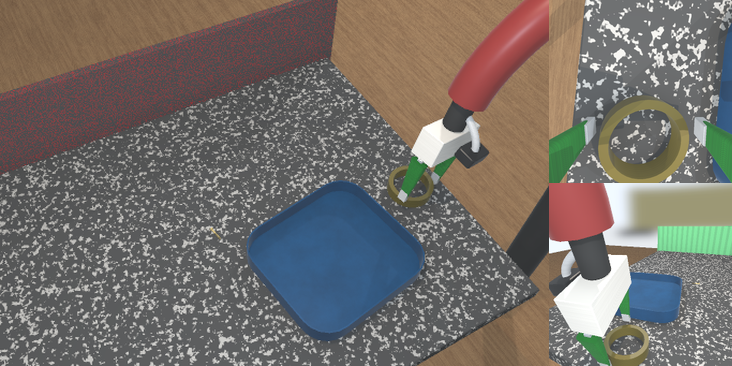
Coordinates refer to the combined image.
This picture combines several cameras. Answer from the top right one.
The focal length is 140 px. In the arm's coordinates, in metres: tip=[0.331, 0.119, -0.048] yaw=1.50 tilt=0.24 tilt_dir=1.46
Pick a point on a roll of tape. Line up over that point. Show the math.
Roll of tape: pixel (652, 167)
Where the gripper would land: (640, 119)
Error right in the image ≈ 0.012 m
Error up in the image ≈ -0.056 m
Image right, in the arm's axes = (cos(yaw), sin(yaw)) = (cos(1.50), sin(1.50)) = (0.071, 0.997)
Image up, in the arm's axes = (-sin(yaw), cos(yaw)) = (-0.997, 0.071)
Move = error right × image right + error up × image up = 0.012 × (0.071, 0.997) + (-0.056) × (-0.997, 0.071) = (0.057, 0.008) m
Target = tip + move = (0.331, 0.119) + (0.057, 0.008) = (0.388, 0.127) m
Length of the move = √(0.057² + 0.008²) = 0.058 m
Lined up before the move (within 0.02 m)? 0.058 ≥ 0.02, so no
